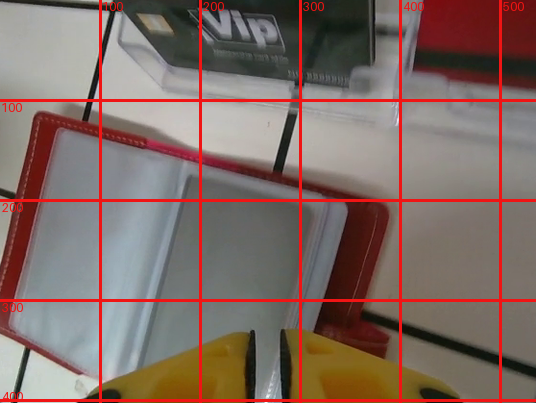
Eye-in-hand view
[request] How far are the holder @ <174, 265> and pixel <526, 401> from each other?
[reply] roughly 12.2 cm
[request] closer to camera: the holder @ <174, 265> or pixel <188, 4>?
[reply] pixel <188, 4>
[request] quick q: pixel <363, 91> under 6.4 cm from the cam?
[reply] no
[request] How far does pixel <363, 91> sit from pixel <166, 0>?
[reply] roughly 7.1 cm
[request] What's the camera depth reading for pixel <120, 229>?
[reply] roughly 15.3 cm
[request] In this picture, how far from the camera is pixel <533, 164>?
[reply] roughly 11.8 cm
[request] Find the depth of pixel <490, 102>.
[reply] roughly 12.3 cm
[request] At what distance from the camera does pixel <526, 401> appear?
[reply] roughly 11.3 cm
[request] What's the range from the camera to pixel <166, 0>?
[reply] roughly 11.7 cm
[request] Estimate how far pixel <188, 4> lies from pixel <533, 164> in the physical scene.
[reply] roughly 11.7 cm
